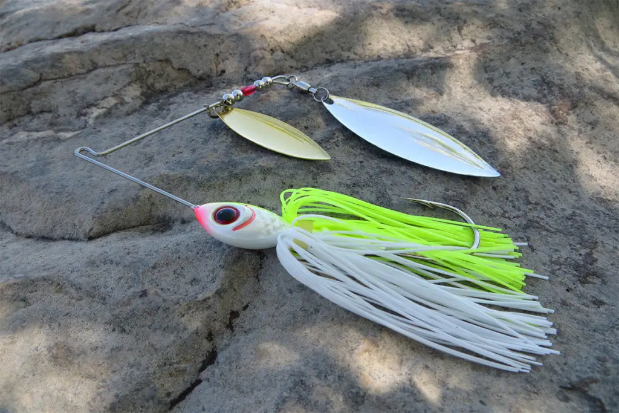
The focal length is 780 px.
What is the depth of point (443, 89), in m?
0.25
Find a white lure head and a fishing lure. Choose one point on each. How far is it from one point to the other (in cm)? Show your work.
White lure head: at (240, 224), depth ~ 19.3 cm
Fishing lure: at (393, 270), depth ~ 19.1 cm
Difference across the image ~ 3.9 cm
Depth difference = 19.3 - 19.1 = 0.2 cm
Total distance = sqrt(difference across the image**2 + depth difference**2) = sqrt(3.9**2 + 0.2**2) = 3.9 cm
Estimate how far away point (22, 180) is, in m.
0.22
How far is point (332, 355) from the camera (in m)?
0.18
